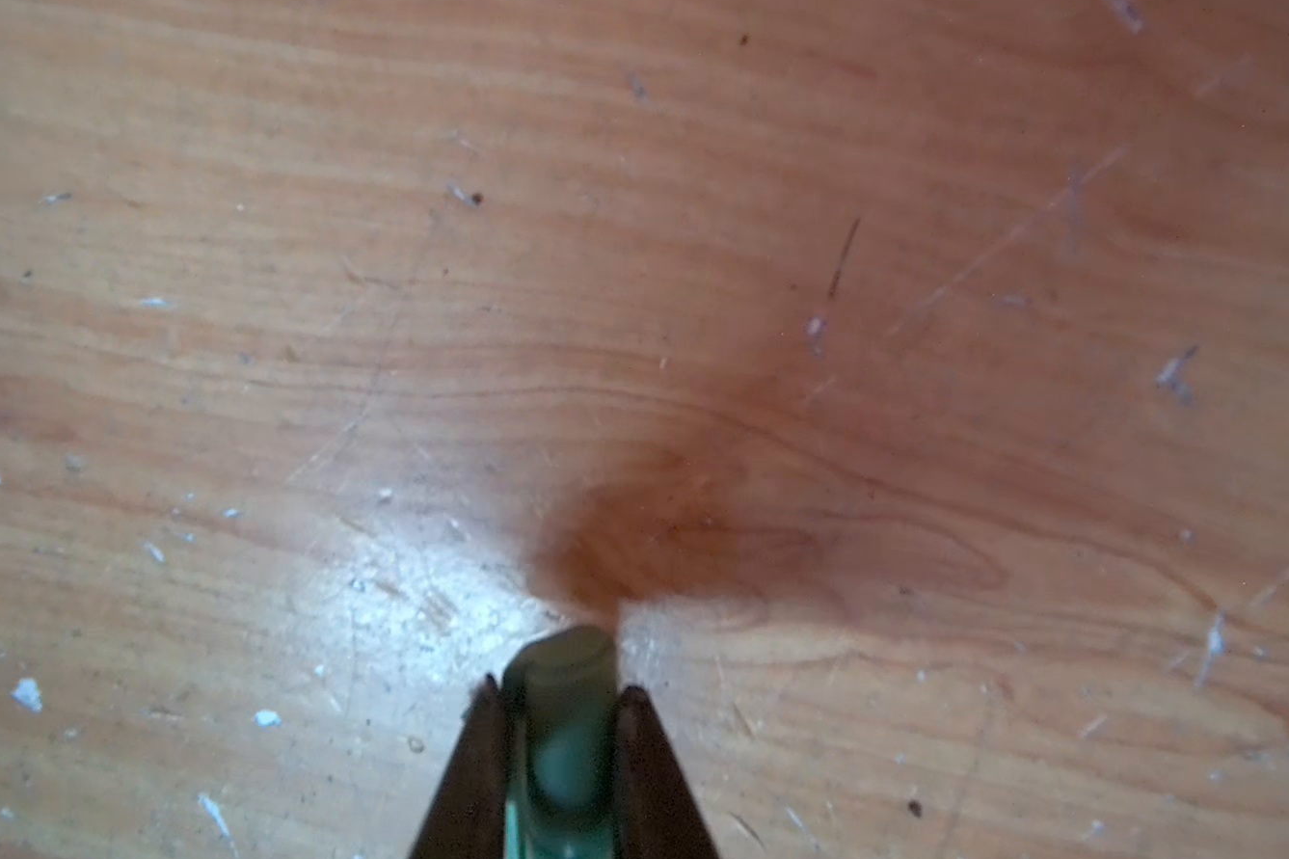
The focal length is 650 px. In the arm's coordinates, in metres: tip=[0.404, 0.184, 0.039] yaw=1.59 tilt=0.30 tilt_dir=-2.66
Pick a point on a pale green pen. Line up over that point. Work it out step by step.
Pale green pen: at (559, 690)
Where the gripper would land: (554, 723)
Gap right in the image: about 0.001 m
Gap up in the image: about 0.009 m
Image right, in the arm's axes = (cos(yaw), sin(yaw)) = (cos(1.59), sin(1.59)) = (-0.019, 1.000)
Image up, in the arm's axes = (-sin(yaw), cos(yaw)) = (-1.000, -0.019)
Move = gap right * image right + gap up * image up = 0.001 * (-0.019, 1.000) + 0.009 * (-1.000, -0.019) = (-0.009, 0.001) m
Target = tip + move = (0.404, 0.184) + (-0.009, 0.001) = (0.395, 0.185) m
Distance to move = sqrt((-0.009)^2 + 0.001^2) = 0.009 m
Already lined up (within 0.02 m)? 0.009 < 0.02, so yes
